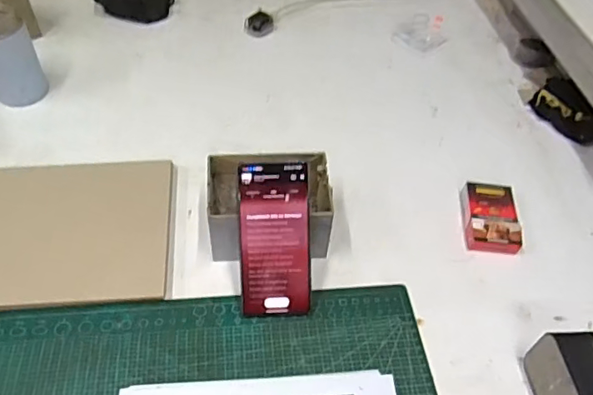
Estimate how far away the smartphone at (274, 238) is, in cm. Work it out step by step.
Edge pixels: (272, 163), (277, 314)
True span across the view ~ 15.8 cm
Apparent span = sqrt((277 - 272)**2 + (314 - 163)**2) = 151 px
Focal length ~ 510 px
Distance from the camera = focal length * true span / apparent span = 510 * 15.8 / 151 = 53.4 cm
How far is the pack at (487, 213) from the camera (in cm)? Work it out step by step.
Edge pixels: (491, 184), (491, 252)
True span across the view ~ 8.3 cm
Apparent span = 252 - 184 = 68 px
Distance from the camera = focal length * true span / apparent span = 510 * 8.3 / 68 = 62.2 cm
